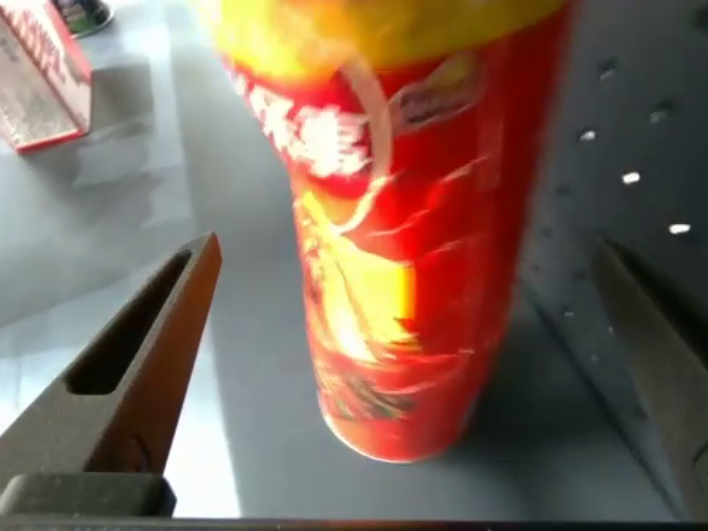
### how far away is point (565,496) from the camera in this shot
The depth is 7.1 inches.

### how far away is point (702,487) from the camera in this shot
The depth is 3.1 inches.

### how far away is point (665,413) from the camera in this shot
The depth is 3.5 inches.

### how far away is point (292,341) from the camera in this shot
The depth is 9.3 inches.

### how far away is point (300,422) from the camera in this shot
The depth is 8.3 inches.

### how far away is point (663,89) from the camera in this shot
The depth is 5.0 inches.

